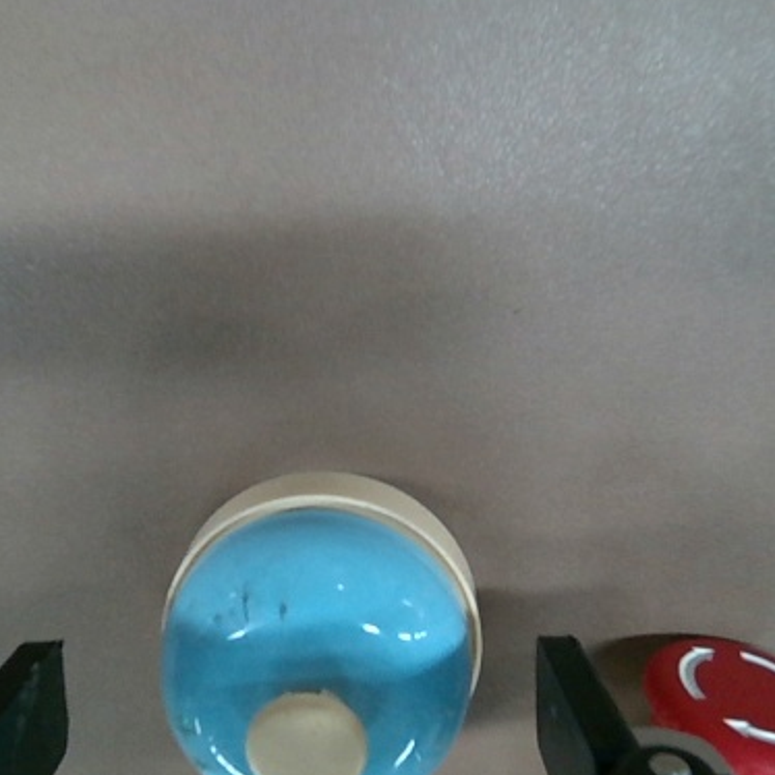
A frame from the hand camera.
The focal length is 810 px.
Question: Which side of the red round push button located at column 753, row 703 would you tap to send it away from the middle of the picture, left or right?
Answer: left

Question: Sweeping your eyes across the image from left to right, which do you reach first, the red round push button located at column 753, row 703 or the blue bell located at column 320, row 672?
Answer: the blue bell

